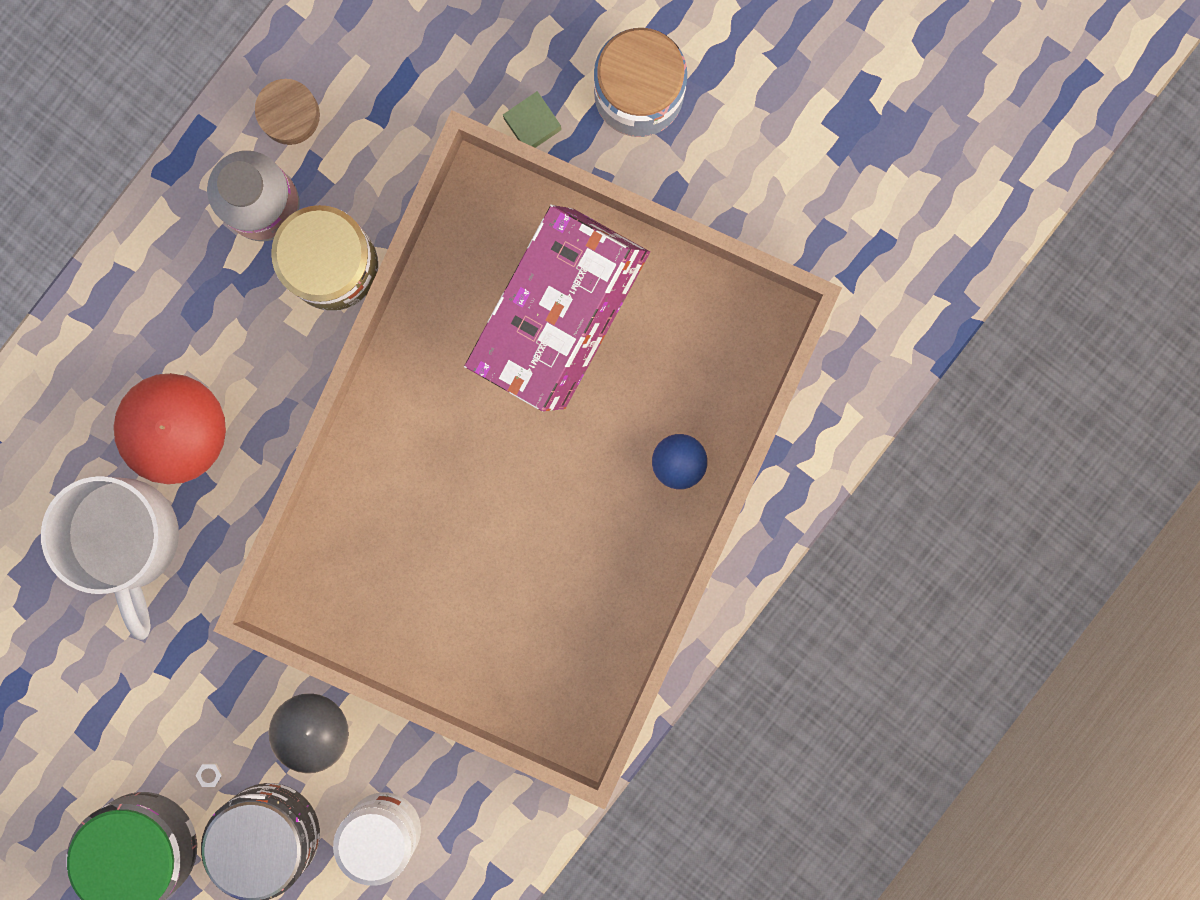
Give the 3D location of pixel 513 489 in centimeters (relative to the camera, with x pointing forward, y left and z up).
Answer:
(244.0, 6.2, -2.8)

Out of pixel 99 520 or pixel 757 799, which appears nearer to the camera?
pixel 99 520

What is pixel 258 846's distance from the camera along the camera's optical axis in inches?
90.80

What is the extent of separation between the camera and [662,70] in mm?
2322

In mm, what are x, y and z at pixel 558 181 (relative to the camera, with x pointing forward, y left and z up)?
(2427, 30, 192)

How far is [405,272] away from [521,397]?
178 mm

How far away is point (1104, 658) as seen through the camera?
10.286ft

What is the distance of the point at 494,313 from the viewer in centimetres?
231.9

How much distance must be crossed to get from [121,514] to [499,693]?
301 millimetres

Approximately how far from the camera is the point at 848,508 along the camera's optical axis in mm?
3365

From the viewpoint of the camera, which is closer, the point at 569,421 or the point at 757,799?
the point at 569,421

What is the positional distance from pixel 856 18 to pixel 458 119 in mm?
305

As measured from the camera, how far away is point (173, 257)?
96.31 inches

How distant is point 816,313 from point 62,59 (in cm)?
125.0

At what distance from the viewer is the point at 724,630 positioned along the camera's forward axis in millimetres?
2441

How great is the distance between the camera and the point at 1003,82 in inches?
96.39
